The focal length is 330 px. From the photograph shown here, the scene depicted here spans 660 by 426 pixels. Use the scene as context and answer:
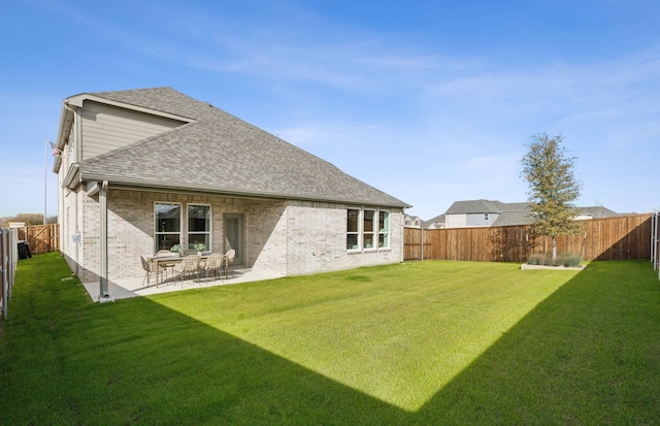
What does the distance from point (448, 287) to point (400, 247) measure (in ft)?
25.3

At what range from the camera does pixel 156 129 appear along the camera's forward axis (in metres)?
13.6

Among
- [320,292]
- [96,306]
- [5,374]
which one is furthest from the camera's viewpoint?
[320,292]

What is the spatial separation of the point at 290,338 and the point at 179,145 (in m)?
9.68

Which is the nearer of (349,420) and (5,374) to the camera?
(349,420)

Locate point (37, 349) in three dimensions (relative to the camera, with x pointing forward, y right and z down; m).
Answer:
(5.16, -4.55, 2.12)

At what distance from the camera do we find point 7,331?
600 centimetres

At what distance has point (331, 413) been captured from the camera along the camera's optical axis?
323 cm

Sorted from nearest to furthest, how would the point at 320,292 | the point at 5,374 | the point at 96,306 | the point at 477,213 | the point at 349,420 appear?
the point at 349,420
the point at 5,374
the point at 96,306
the point at 320,292
the point at 477,213

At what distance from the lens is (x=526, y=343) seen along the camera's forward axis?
501cm

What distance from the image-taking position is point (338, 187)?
15.8m

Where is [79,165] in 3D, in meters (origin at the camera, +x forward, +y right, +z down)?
(8.74, -6.60, -1.25)

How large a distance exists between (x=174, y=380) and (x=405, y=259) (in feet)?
56.7

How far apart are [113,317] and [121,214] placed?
17.1ft

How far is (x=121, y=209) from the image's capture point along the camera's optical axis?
36.2 ft

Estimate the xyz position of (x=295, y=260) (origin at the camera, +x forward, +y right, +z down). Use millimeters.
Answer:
(12859, -1340, 1840)

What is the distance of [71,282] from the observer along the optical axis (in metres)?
11.0

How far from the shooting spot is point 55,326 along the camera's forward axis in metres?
6.34

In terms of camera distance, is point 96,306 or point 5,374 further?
point 96,306

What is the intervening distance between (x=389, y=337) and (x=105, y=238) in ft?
24.5

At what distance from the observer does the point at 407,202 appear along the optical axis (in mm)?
18578

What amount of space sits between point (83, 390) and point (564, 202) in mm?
17577
